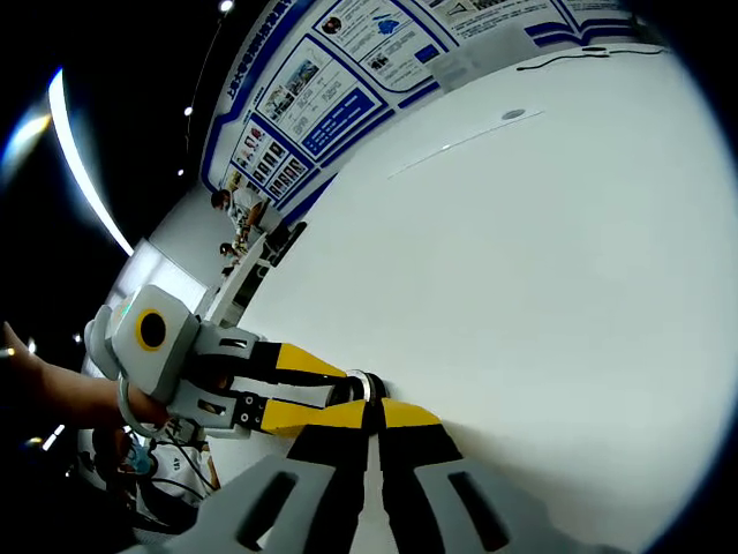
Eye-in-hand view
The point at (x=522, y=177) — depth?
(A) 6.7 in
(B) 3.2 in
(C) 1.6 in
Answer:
(A)
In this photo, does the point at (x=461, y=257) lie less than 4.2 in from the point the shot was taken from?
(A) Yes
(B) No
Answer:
(B)
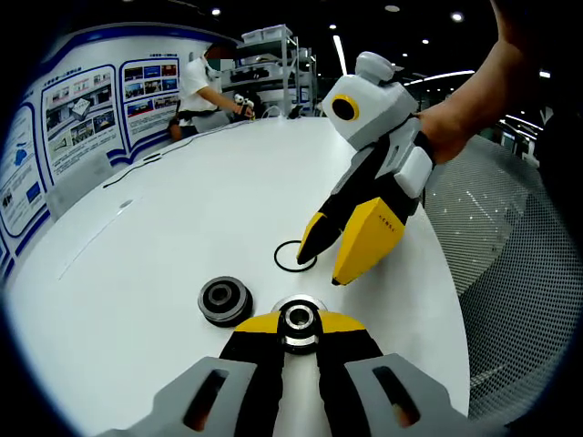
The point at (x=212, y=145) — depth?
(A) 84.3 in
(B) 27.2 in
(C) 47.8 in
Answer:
(B)
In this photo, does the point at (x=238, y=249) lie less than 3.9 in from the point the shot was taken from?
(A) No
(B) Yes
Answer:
(A)
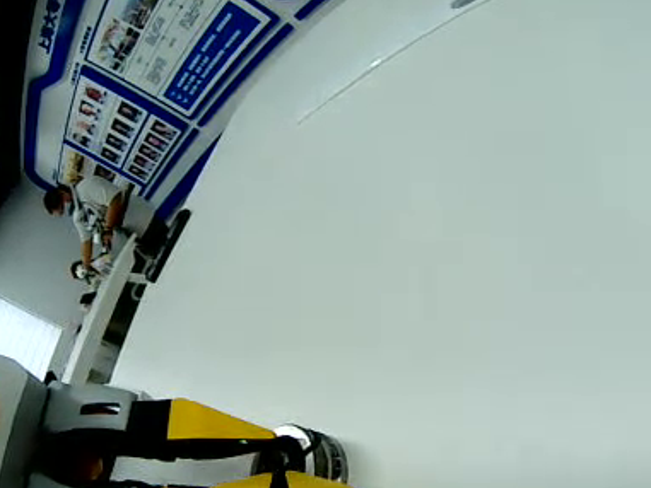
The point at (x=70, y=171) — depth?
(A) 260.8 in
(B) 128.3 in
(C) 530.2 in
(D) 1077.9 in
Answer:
(B)
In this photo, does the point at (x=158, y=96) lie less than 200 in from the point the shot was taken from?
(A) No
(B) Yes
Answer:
(B)
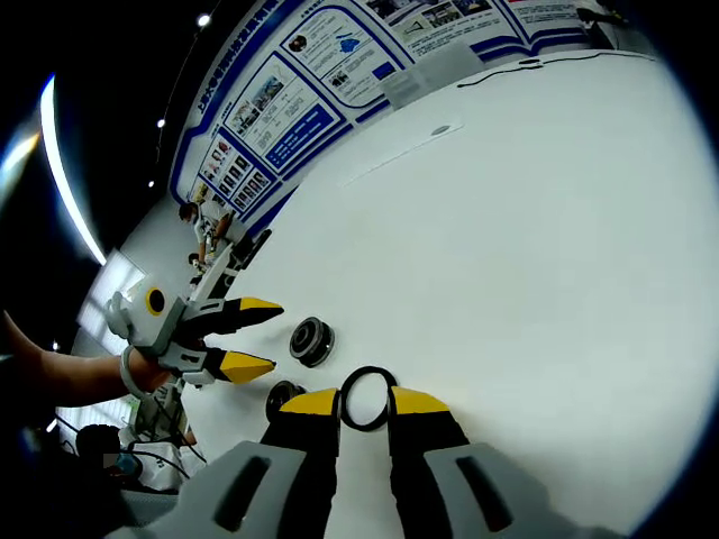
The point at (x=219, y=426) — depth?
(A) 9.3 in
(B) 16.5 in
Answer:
(A)
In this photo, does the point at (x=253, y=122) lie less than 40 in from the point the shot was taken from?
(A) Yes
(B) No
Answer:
(B)
